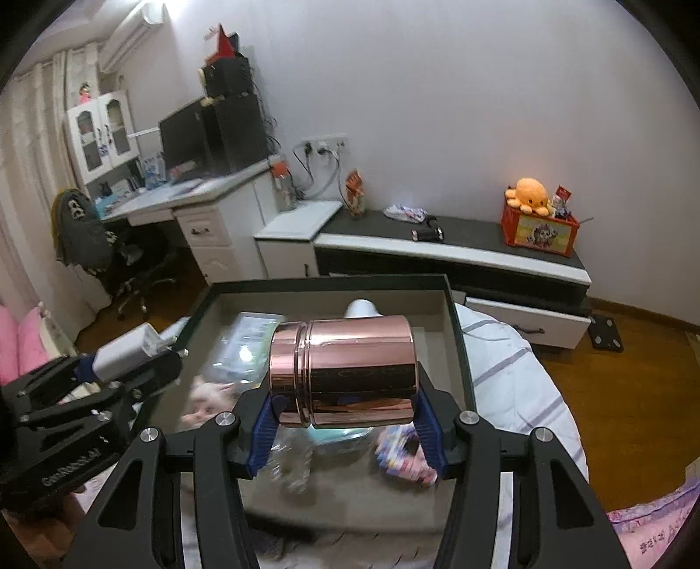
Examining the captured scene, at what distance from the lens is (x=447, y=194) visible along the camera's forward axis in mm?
1126

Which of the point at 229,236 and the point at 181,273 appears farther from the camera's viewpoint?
the point at 181,273

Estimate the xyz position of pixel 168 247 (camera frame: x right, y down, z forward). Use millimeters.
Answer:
(-1314, -391, 1677)

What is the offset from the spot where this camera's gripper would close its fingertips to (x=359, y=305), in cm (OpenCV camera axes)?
(1.3, -3.1, 12.8)

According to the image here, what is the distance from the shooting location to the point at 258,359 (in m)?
0.24

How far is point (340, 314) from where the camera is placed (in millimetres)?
310

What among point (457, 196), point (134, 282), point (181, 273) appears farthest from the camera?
point (181, 273)

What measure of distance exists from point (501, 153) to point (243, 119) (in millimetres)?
1166

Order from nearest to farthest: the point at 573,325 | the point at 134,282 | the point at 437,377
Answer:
1. the point at 437,377
2. the point at 573,325
3. the point at 134,282

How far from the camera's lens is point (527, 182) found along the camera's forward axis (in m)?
0.80

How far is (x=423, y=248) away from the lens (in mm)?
977

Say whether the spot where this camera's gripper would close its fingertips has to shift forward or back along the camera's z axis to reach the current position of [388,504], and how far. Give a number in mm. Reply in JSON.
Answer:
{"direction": "forward", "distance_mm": 29}

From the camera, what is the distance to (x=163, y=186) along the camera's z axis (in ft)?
4.77

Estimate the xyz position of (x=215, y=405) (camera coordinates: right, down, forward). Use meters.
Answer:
(-0.111, 0.090, 0.199)

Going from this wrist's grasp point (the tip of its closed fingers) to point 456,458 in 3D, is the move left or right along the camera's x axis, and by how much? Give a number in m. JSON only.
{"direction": "right", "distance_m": 0.030}

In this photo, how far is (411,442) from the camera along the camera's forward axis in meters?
0.18

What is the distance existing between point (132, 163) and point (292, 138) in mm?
1651

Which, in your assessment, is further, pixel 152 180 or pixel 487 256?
pixel 152 180

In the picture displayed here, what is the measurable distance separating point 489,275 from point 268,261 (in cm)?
97.8

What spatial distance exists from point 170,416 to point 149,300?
6.471ft

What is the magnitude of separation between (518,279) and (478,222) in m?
0.38

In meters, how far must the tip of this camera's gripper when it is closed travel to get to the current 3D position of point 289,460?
0.11

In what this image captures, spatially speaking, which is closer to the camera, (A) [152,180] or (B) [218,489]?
(B) [218,489]

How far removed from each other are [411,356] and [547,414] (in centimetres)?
20.6

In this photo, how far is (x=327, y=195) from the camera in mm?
1339

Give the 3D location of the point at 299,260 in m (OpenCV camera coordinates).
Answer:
(-0.204, -0.176, 1.190)

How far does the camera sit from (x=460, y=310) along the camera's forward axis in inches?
11.86
